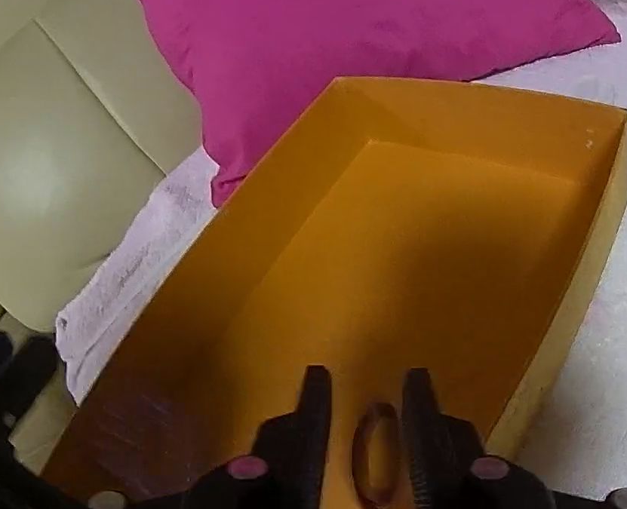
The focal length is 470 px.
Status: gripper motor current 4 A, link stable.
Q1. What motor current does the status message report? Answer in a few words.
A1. 4 A

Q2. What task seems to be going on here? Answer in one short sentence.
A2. The gripper seems to be picking up or putting down a ring-shaped object in an open box.

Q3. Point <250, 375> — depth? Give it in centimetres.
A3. 26.9

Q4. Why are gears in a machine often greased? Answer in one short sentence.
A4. Grease reduces friction and wear between the gear teeth.

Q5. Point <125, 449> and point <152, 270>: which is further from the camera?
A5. point <152, 270>

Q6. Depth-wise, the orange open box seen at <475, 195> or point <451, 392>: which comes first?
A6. point <451, 392>

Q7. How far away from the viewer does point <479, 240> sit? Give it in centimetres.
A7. 25.0

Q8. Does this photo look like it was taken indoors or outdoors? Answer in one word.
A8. Indoors

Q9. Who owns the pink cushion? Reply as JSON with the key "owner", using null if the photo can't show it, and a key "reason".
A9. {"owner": null, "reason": "The photo does not show who owns the cushion."}

